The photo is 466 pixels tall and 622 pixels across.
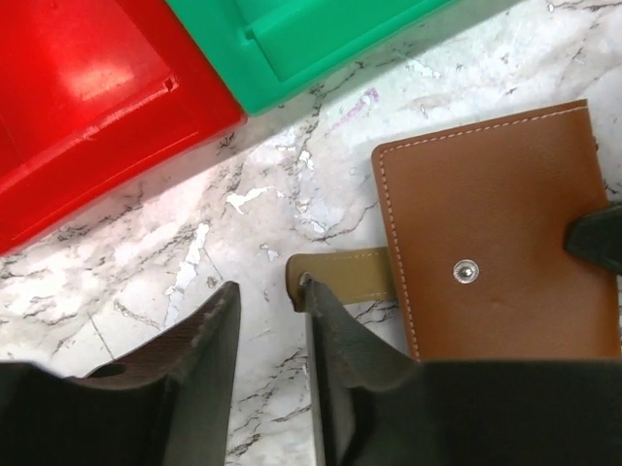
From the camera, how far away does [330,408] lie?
78mm

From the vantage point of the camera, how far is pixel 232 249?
7.25 inches

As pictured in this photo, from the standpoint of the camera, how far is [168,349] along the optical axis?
0.084 metres

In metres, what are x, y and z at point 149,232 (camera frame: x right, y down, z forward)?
(-0.074, 0.000, 0.188)

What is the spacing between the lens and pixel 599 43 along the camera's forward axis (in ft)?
0.513

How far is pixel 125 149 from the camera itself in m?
0.145

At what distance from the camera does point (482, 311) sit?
15.8 cm

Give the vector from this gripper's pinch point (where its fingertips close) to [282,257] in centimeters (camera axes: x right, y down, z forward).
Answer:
(0.0, -1.0, 3.4)

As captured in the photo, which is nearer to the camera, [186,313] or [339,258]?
[339,258]

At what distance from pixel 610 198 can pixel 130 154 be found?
17.9cm

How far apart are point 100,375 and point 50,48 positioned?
174 mm

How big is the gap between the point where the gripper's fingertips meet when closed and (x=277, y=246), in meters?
0.036

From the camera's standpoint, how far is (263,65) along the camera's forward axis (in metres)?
0.131

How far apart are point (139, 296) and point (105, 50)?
0.361ft

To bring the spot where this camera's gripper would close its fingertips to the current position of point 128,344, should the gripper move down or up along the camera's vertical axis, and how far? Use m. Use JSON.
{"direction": "down", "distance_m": 0.033}

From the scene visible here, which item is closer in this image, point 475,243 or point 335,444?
point 335,444

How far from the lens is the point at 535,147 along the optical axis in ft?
0.497

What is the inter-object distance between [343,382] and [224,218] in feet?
0.425

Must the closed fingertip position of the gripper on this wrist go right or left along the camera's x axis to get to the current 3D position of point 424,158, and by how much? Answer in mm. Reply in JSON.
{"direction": "right", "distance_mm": 54}

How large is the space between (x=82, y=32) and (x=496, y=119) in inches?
6.86

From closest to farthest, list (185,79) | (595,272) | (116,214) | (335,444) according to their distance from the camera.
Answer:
(335,444) < (185,79) < (595,272) < (116,214)

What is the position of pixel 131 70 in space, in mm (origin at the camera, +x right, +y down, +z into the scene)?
(-77, -70, 178)

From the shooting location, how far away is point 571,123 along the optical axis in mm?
150

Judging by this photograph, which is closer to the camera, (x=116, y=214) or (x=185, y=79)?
(x=185, y=79)

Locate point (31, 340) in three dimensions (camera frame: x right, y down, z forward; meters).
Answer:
(-0.140, 0.054, 0.204)

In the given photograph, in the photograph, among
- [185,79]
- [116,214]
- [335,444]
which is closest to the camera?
[335,444]

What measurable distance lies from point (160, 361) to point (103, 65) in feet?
0.507
